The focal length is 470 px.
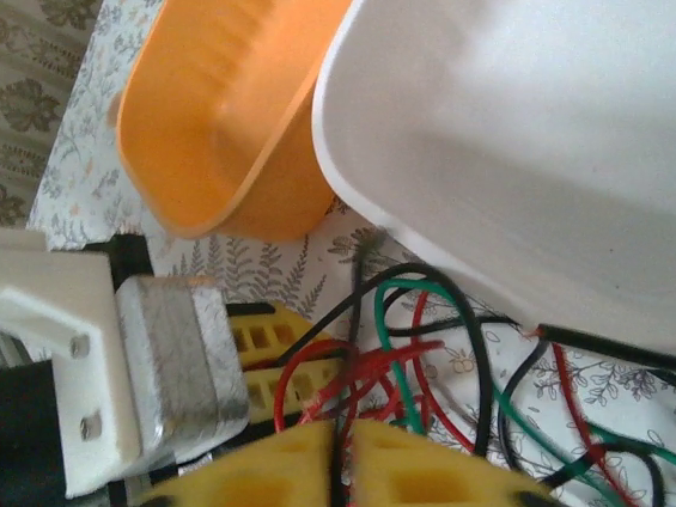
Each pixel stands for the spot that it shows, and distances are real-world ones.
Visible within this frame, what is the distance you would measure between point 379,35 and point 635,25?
94 millimetres

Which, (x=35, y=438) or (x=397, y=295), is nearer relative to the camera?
(x=35, y=438)

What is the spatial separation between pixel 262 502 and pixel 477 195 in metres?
0.161

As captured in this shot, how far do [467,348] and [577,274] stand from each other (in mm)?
51

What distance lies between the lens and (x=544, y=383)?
0.169 meters

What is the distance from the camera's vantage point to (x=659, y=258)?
15.4 cm

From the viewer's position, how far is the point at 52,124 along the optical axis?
2.035ft

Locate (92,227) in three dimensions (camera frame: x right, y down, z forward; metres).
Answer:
(-0.233, -0.024, 0.440)

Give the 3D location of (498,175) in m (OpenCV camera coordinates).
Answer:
(0.067, -0.032, 0.195)

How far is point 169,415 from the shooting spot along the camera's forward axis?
0.324 feet

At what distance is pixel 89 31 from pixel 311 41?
481 millimetres

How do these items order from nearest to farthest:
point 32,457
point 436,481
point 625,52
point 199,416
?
point 436,481
point 199,416
point 32,457
point 625,52

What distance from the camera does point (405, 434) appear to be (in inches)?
3.17

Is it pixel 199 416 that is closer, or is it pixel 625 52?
pixel 199 416

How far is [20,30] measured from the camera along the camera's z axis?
0.566 meters

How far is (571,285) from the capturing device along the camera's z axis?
171 mm

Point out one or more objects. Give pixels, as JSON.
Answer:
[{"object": "black cable", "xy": [338, 451]}]

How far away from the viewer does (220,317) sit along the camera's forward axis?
118 millimetres
